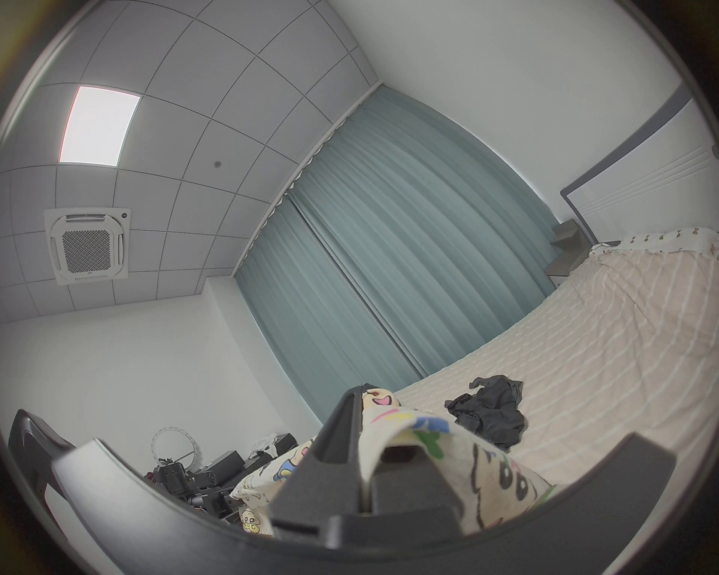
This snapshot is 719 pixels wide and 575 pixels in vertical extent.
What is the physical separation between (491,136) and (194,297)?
158.24 inches

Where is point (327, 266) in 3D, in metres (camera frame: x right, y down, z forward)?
(-0.325, -0.217, 1.969)

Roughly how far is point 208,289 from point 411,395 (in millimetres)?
2916

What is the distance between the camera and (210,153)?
3.976ft

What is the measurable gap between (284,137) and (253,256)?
63.46 inches

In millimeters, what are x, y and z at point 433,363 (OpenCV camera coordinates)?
(658, 663, 1574)

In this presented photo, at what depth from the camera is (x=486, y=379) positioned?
796 millimetres

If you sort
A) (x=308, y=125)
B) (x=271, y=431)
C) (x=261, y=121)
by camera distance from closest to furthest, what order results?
(x=261, y=121)
(x=308, y=125)
(x=271, y=431)

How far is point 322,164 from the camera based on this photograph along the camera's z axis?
192.4 cm

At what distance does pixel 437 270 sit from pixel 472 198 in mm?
661

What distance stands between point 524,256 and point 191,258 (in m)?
3.485

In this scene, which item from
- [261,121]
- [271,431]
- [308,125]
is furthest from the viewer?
[271,431]

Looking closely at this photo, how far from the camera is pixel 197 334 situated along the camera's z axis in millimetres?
2134

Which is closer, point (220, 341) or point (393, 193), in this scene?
point (393, 193)

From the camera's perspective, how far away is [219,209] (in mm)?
1761

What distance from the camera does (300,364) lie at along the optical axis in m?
2.256

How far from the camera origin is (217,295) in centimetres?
237.4

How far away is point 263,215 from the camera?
228.5cm

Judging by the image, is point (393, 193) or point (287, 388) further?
point (287, 388)

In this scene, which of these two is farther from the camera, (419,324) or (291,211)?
(291,211)

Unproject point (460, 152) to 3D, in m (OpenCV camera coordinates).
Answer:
(0.870, -1.153, 1.329)

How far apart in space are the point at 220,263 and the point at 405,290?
2539mm

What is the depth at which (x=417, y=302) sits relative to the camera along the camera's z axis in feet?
5.254
